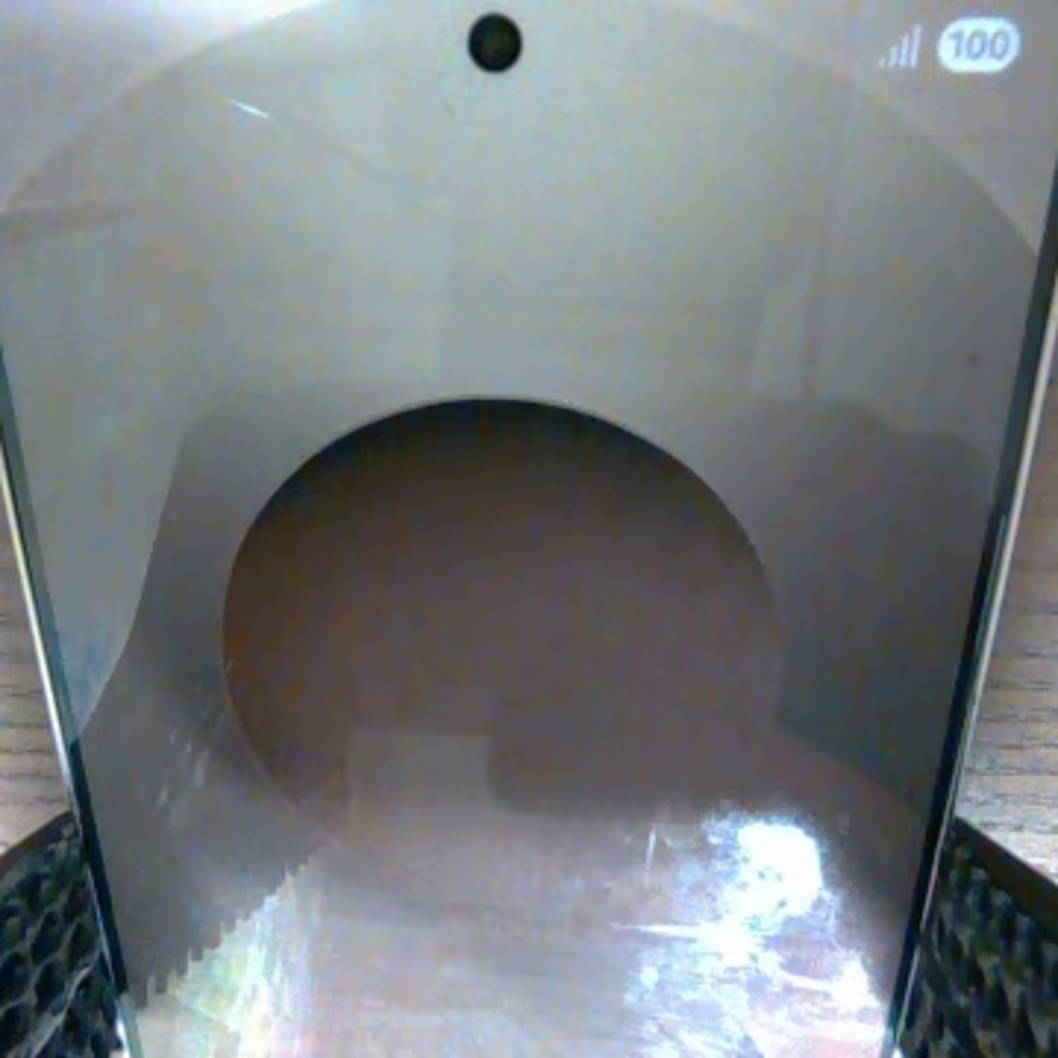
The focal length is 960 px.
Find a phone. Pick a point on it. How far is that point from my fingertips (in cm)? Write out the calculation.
Where the fingertips would meet: pixel (527, 867), depth: about 9.5 cm
Phone: pixel (512, 307), depth: about 6.7 cm
Forward = object depth - fingertip depth = 6.7 - 9.5 = -2.8 cm
Right of the fingertips: about -0.1 cm
Down from the fingertips: about -4.9 cm
Distance = sqrt(forward^2 + right^2 + down^2) = sqrt((-2.8)^2 + (-0.1)^2 + (-4.9)^2) = 5.6 cm
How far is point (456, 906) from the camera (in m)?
0.09
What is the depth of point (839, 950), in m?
0.09
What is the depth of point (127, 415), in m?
0.07
